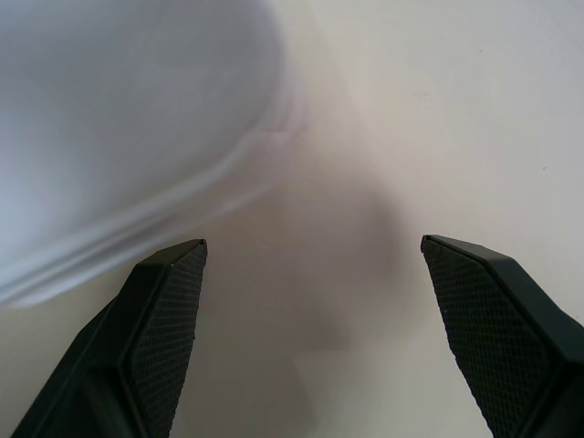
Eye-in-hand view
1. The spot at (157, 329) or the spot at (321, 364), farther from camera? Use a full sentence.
From the camera's viewpoint, the farther of the spot at (157, 329) and the spot at (321, 364) is the spot at (321, 364).
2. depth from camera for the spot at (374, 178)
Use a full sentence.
From the viewpoint of this photo, the spot at (374, 178) is 4.8 in away.
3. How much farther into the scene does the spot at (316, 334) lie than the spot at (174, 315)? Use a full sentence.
The range offset of the spot at (316, 334) beyond the spot at (174, 315) is 1.2 in.
